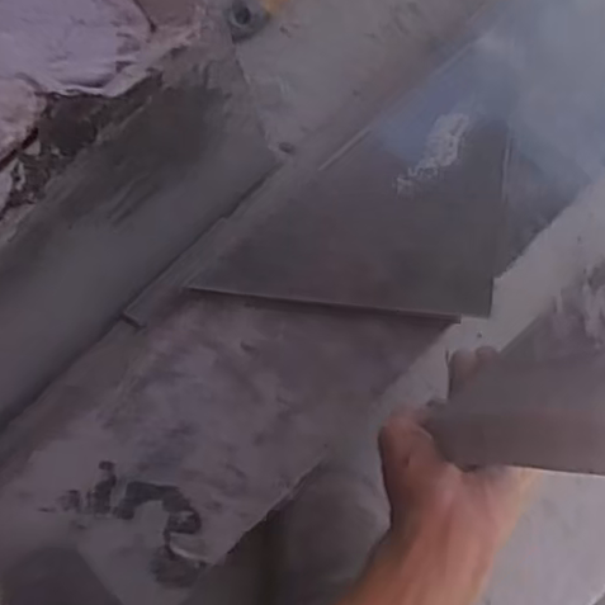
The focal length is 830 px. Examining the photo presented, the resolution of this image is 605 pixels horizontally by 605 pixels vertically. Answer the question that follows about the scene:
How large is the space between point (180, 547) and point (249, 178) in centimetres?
27.2

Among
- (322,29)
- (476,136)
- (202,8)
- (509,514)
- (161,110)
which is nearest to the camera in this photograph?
(202,8)

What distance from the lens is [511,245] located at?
58.7 centimetres

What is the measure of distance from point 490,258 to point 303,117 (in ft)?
0.653

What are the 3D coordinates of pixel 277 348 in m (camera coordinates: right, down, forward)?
(-0.017, 0.032, 0.597)

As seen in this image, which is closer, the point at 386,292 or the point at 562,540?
the point at 386,292

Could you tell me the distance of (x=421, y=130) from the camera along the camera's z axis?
0.566m

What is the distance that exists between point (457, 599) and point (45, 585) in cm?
22.9

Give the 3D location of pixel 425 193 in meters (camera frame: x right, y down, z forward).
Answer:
(0.085, -0.075, 0.562)

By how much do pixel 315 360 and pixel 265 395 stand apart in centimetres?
4.2

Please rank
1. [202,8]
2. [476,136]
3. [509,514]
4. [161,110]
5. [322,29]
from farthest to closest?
[322,29] > [476,136] > [509,514] > [161,110] > [202,8]

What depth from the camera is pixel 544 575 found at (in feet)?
2.261

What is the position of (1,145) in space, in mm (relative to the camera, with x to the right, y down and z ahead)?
(-94, -50, 275)

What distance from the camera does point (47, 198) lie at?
0.272 m

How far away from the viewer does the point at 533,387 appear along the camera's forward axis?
455mm

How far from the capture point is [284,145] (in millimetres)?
658

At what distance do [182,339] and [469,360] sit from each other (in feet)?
0.655

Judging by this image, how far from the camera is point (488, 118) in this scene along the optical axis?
1.834 ft

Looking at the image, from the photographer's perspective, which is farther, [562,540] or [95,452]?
[562,540]

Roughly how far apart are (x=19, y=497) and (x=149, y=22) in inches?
16.75

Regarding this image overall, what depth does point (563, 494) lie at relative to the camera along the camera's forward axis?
0.680 meters

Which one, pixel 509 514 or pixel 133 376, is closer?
pixel 509 514

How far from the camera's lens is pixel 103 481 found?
59.2 cm
